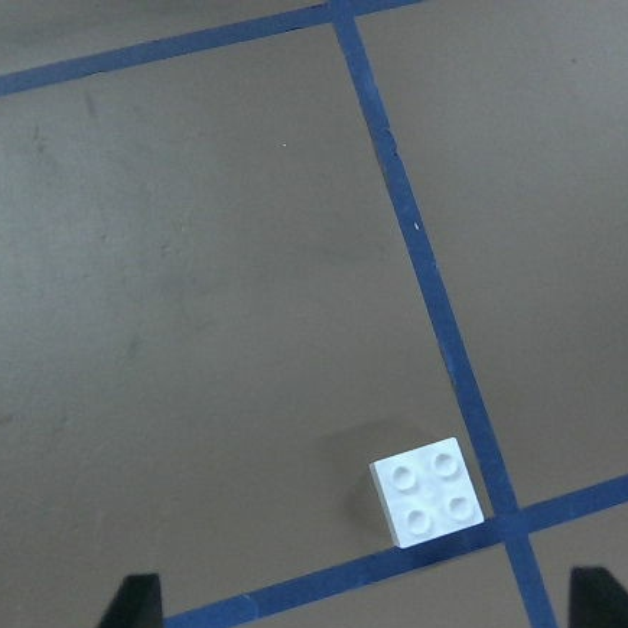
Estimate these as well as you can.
Straight-line range from the fingertips to the block: 87 mm.
